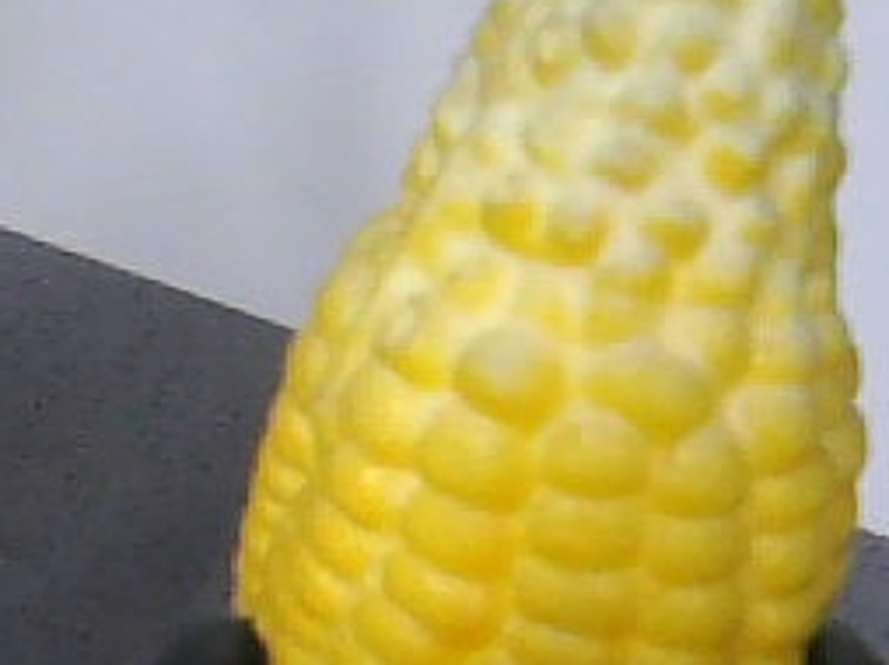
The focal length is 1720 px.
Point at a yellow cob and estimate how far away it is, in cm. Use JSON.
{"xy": [551, 512], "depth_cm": 9.6}
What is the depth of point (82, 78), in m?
0.688
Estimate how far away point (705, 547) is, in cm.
9.8
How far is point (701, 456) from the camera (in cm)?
9.7
